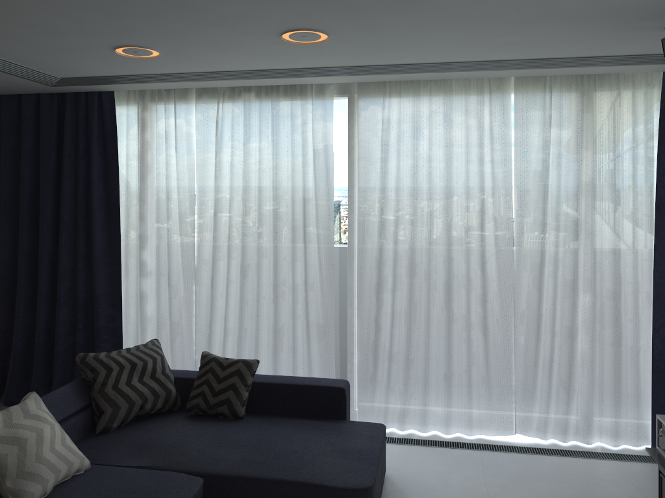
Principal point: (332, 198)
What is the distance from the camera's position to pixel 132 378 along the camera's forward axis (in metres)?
3.55

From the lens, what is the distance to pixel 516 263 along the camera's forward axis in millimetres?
4034

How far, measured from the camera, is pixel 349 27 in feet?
9.39

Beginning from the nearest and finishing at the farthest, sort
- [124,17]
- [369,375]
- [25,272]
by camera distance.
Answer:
[124,17] → [369,375] → [25,272]

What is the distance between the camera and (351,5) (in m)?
2.54

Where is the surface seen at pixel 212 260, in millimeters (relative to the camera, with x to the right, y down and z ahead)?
(-924, 483, 4426)

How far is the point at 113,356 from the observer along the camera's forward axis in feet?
11.7

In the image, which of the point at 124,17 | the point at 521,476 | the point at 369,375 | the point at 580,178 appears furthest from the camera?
the point at 369,375

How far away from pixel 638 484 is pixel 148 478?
9.20ft

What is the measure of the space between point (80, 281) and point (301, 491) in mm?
2681

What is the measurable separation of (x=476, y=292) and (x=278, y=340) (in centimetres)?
152

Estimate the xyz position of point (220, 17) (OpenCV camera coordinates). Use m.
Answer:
(-0.53, -0.85, 2.71)

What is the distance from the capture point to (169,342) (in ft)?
15.0

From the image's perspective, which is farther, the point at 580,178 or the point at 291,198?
the point at 291,198

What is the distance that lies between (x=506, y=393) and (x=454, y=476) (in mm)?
790

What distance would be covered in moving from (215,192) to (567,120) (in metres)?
2.63

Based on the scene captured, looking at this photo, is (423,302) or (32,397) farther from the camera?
(423,302)

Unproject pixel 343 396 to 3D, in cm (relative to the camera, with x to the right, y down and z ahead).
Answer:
(7, 126, 364)

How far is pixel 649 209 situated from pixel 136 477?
3539mm

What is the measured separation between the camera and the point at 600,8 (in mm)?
2570

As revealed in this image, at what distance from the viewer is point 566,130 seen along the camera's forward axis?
4.03m

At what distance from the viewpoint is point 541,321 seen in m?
3.99
